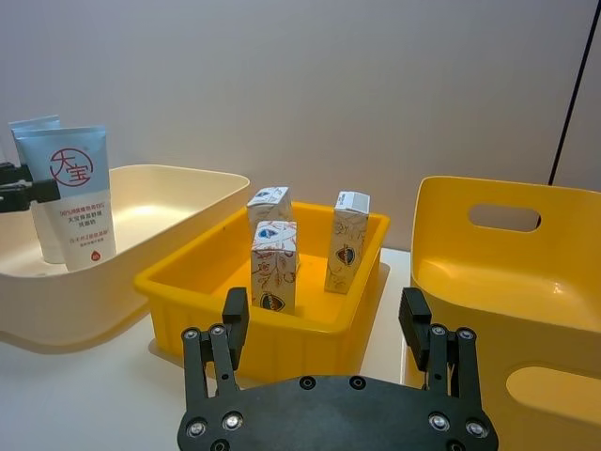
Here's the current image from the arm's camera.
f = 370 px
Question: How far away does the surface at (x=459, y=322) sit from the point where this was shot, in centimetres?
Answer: Roughly 19.2 cm from the viewpoint.

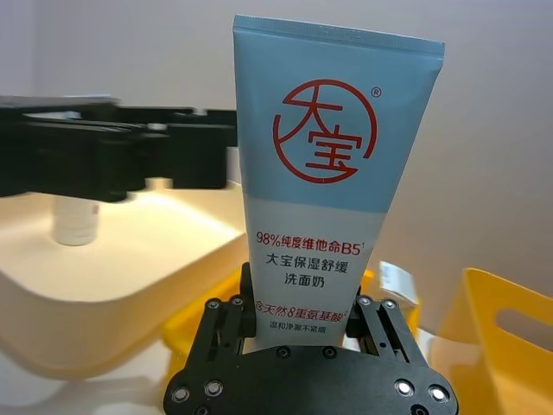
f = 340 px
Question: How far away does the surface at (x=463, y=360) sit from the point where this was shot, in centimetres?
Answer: Roughly 28.6 cm from the viewpoint.

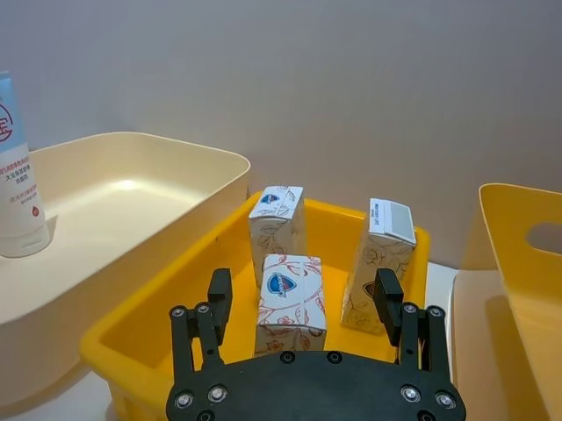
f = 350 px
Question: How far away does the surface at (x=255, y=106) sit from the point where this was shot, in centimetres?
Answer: Roughly 41.9 cm from the viewpoint.

